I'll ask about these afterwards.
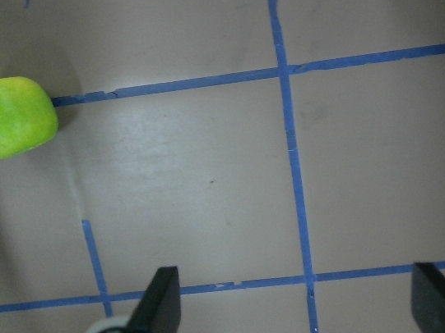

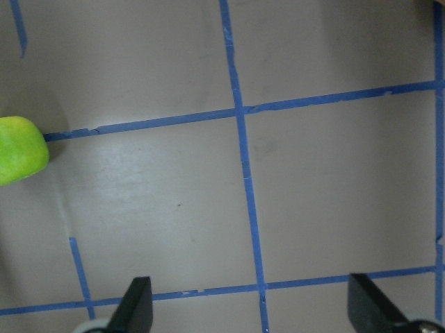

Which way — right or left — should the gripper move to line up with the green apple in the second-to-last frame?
left
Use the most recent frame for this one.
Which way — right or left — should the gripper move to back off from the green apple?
right
